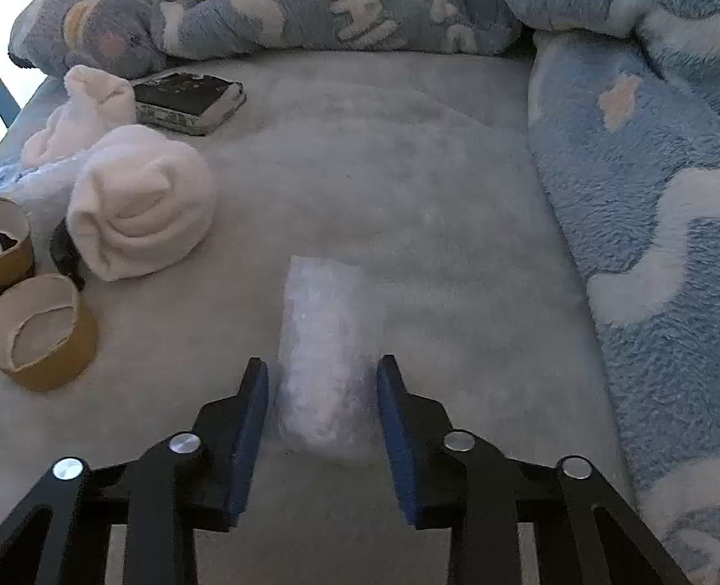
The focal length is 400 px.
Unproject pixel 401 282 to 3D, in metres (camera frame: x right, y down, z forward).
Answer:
(0.016, -0.004, 0.154)

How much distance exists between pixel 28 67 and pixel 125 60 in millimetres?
115

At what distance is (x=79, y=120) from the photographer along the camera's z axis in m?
0.159

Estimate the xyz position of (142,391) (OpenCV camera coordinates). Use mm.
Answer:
(-76, 37, 124)

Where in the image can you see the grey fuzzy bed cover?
(388, 189)

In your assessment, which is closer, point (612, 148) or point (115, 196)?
point (115, 196)

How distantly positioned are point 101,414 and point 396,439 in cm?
10.3

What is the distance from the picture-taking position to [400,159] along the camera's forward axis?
0.196m

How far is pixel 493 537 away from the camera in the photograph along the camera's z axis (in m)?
0.056

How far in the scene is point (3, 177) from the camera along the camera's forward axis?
0.164 m

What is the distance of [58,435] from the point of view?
110mm

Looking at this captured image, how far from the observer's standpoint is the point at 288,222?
0.169 meters

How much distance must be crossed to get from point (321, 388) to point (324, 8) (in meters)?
0.272

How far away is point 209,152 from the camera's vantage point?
0.203 m

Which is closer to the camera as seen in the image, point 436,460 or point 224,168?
point 436,460

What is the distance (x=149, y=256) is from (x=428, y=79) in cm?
22.4

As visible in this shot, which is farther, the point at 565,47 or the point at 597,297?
the point at 565,47

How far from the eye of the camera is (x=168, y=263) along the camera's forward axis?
0.485 feet
